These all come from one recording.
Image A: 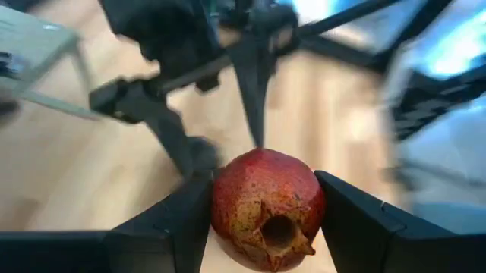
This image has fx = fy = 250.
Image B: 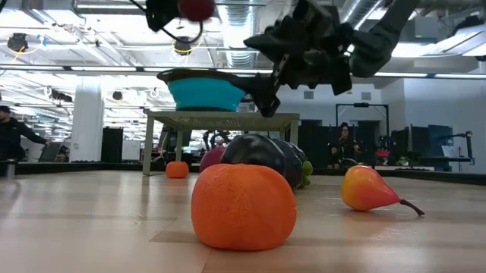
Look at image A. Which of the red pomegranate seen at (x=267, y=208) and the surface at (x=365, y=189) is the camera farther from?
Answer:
surface at (x=365, y=189)
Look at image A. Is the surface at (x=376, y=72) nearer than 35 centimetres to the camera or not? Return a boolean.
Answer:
False
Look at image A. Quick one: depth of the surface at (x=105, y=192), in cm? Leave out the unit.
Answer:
31.5
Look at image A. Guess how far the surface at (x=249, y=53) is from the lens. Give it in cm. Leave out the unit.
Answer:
18.1
